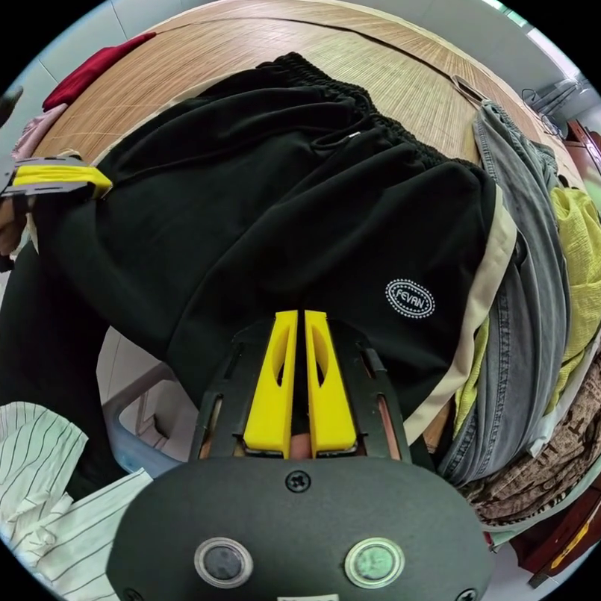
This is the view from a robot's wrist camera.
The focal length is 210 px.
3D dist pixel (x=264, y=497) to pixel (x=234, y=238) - 21.0 cm.
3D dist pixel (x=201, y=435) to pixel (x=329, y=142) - 28.8 cm.
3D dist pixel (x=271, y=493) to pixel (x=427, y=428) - 26.6 cm.
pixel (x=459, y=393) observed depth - 20.8 cm.
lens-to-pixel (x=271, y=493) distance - 3.8 cm.
